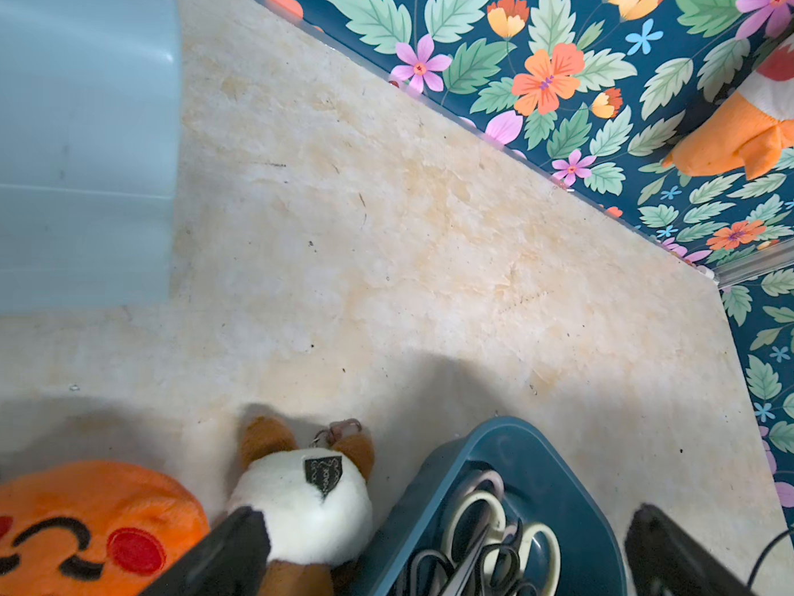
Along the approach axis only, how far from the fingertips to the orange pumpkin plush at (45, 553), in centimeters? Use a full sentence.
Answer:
The forward offset of the orange pumpkin plush at (45, 553) from the gripper's fingertips along the approach axis is 1.5 centimeters.
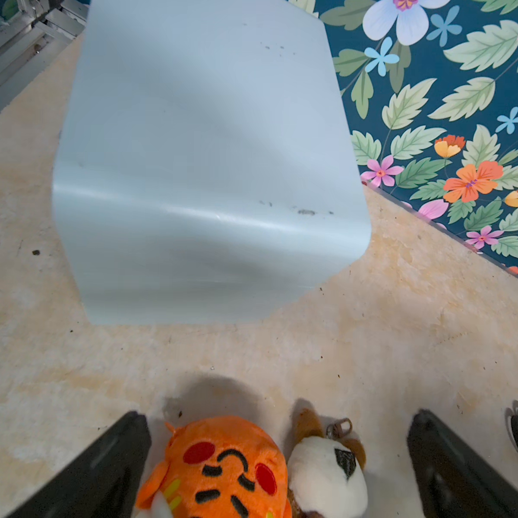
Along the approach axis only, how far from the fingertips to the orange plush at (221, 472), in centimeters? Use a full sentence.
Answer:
The forward offset of the orange plush at (221, 472) from the gripper's fingertips along the approach axis is 3.9 centimeters.
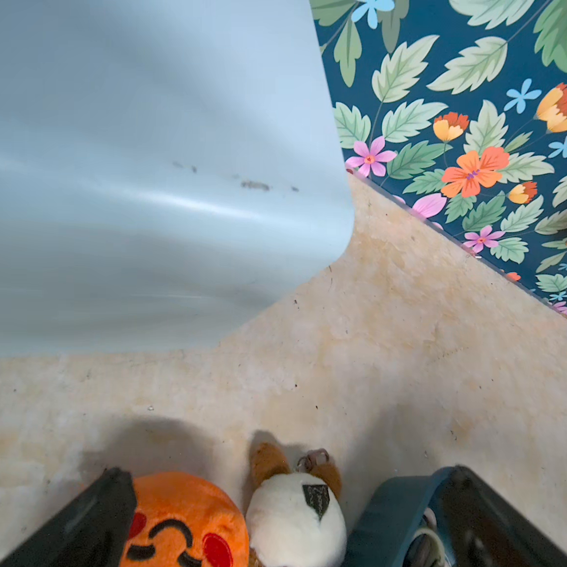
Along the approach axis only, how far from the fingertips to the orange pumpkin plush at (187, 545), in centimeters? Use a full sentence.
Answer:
The forward offset of the orange pumpkin plush at (187, 545) from the gripper's fingertips along the approach axis is 2.5 centimeters.
